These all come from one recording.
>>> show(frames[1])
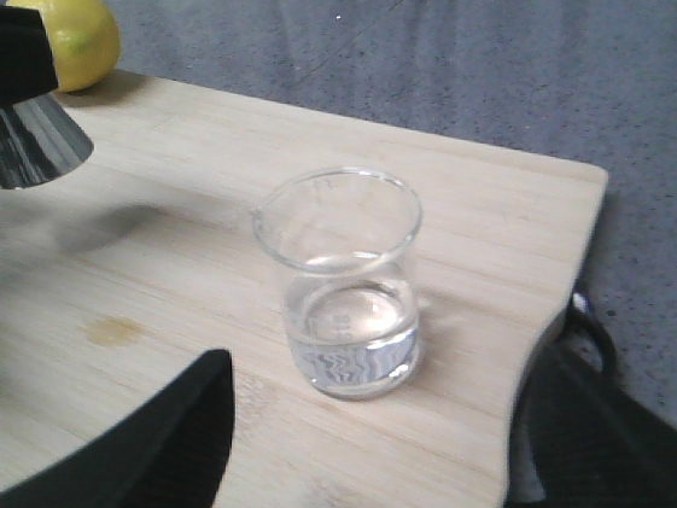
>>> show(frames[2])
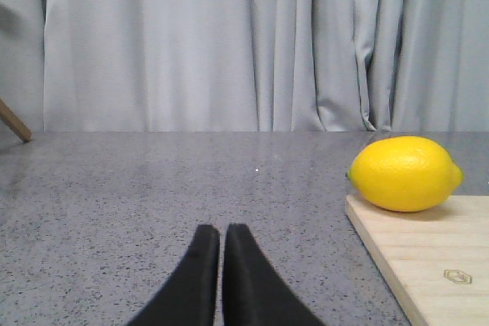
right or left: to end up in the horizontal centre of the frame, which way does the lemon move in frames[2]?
left

